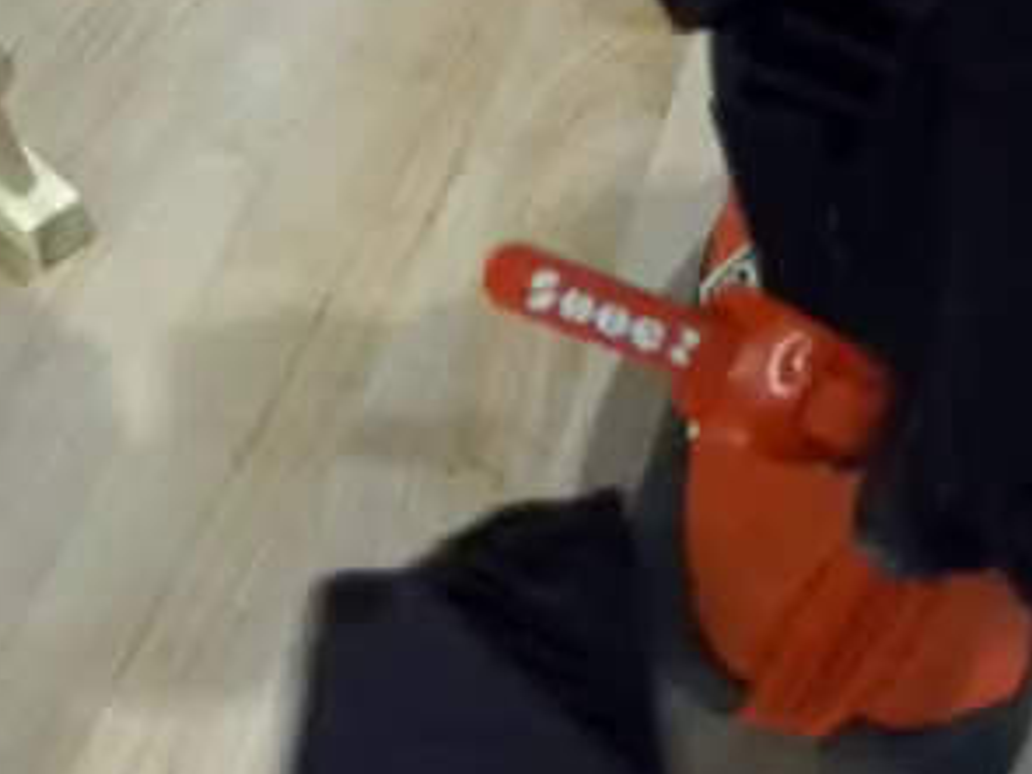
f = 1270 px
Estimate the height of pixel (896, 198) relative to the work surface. 15.5 centimetres
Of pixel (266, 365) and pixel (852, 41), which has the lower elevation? pixel (266, 365)
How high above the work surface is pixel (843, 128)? 15.5 centimetres
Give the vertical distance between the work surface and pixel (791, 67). 15.8 centimetres
